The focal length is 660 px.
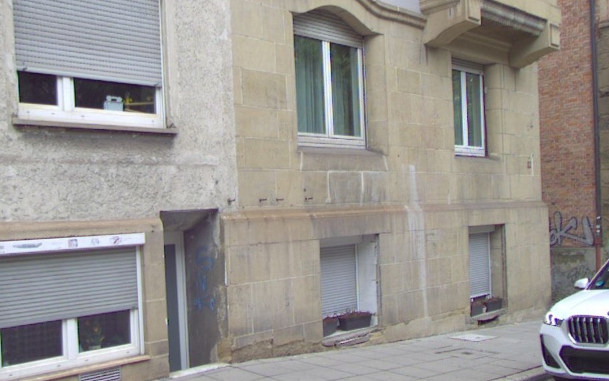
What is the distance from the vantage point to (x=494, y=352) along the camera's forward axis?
947 cm

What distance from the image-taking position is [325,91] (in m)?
10.0

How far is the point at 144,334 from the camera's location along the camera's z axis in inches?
274

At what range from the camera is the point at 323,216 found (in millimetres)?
9243

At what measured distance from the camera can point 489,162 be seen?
13003mm

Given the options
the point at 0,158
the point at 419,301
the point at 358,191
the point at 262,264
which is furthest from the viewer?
the point at 419,301

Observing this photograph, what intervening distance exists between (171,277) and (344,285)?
9.80ft

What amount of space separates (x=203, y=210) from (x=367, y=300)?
11.9ft

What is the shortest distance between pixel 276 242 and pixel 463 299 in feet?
15.7

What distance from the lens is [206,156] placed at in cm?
780

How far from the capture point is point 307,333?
29.1ft

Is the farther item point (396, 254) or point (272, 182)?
point (396, 254)

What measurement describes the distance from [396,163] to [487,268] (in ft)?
12.3

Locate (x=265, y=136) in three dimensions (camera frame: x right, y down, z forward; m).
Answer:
(-0.52, -0.66, 8.60)

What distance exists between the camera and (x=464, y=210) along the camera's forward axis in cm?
1213

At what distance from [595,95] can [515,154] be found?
6613 millimetres

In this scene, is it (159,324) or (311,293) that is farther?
(311,293)

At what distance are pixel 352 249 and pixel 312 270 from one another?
5.04 feet

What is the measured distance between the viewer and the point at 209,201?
778 centimetres

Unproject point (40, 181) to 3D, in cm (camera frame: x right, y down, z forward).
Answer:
(-258, -9, 616)

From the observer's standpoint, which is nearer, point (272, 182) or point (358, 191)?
point (272, 182)

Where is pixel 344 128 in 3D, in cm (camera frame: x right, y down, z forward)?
(60, -94, 1068)

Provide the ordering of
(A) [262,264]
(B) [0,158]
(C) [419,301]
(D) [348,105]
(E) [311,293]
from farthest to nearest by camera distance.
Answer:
(D) [348,105], (C) [419,301], (E) [311,293], (A) [262,264], (B) [0,158]
